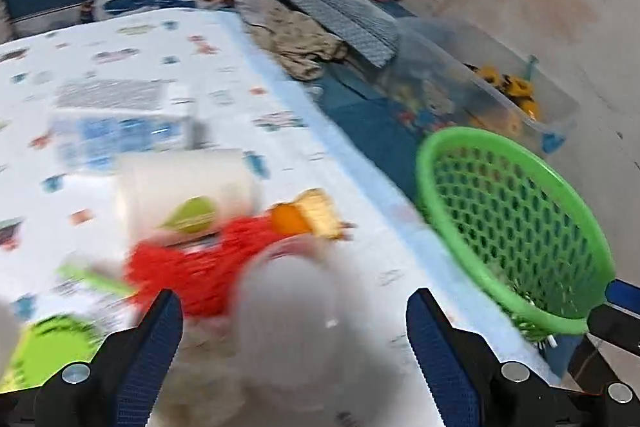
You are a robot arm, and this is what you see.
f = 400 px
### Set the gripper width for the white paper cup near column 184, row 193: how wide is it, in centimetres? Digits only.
5.5

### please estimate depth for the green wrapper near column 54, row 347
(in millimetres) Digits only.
153

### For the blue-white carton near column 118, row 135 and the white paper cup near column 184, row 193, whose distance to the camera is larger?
blue-white carton

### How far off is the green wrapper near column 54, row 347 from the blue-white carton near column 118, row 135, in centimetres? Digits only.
15.7

